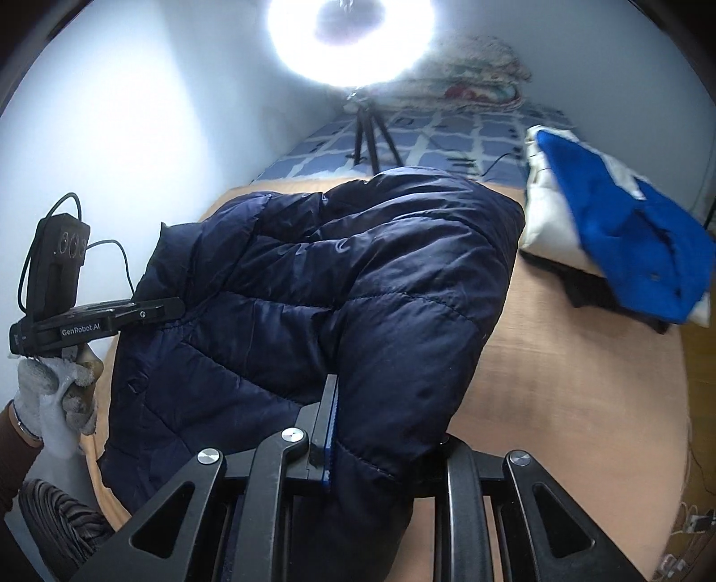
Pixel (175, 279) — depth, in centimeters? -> 16.8 cm.
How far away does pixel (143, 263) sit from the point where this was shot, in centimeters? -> 46.3 cm.
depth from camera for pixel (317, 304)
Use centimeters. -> 16.6 cm.
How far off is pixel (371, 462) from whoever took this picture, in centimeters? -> 7.6 cm.
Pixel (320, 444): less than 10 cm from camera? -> Yes.
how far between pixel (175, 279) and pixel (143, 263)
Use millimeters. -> 458 mm.
